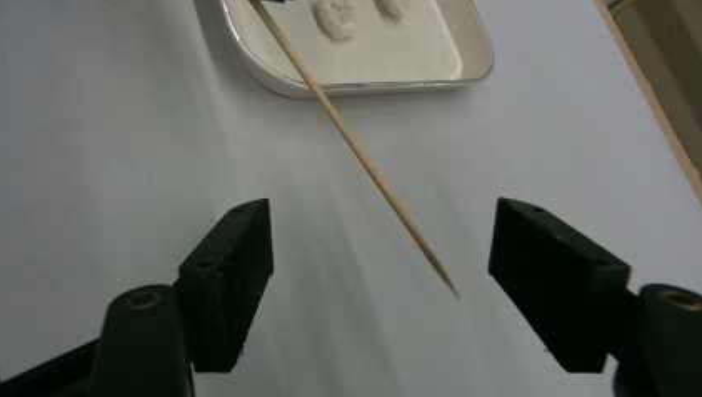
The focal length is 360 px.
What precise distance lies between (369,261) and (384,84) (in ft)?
0.250

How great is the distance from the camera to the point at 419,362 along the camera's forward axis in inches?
5.65

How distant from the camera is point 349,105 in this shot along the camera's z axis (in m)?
0.170

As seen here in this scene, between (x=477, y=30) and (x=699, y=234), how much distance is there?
0.260 m

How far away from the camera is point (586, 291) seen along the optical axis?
0.207 feet

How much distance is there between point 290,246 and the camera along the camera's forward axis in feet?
0.443

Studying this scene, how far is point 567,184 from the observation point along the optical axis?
23.2 cm

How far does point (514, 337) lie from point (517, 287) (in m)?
0.104

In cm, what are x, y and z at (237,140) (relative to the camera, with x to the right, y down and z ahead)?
(-4.3, -2.2, 13.9)

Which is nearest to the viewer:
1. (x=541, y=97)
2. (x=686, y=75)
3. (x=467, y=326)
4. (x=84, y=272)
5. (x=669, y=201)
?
(x=84, y=272)

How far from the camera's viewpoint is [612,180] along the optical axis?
0.260 m

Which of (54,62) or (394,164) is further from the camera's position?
(394,164)

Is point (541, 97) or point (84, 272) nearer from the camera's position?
point (84, 272)

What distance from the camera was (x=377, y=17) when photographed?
19.5cm

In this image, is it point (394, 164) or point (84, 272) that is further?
point (394, 164)

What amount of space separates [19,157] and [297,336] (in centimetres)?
10.1

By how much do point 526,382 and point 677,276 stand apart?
0.183m

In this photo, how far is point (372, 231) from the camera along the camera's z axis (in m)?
0.154

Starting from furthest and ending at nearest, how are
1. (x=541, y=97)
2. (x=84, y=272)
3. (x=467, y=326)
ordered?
(x=541, y=97) → (x=467, y=326) → (x=84, y=272)

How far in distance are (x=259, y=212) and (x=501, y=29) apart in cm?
24.7

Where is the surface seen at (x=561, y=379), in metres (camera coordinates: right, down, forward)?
(0.102, 0.088, 0.176)

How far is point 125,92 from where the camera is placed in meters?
0.125

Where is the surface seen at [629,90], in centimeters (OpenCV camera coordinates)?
(25.1, -9.7, 32.5)
